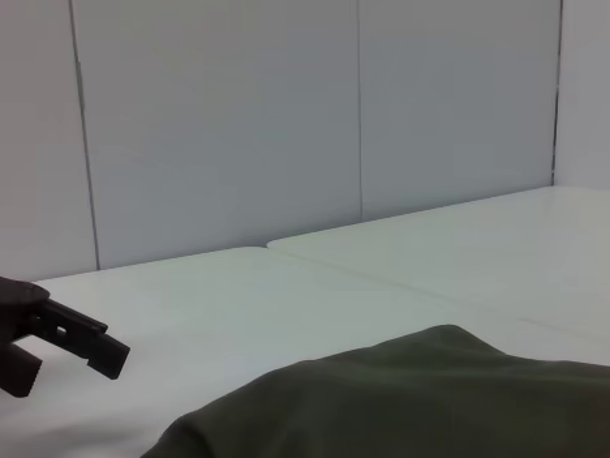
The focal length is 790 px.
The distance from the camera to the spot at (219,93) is 38.7 inches.
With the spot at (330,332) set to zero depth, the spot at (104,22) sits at 8.8 inches.
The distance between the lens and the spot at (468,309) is 27.9 inches.
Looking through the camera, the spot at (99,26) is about 34.8 inches away.
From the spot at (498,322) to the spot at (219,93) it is 19.0 inches.
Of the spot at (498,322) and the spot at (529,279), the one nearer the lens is the spot at (498,322).
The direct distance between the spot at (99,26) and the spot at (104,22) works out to 0.3 inches.
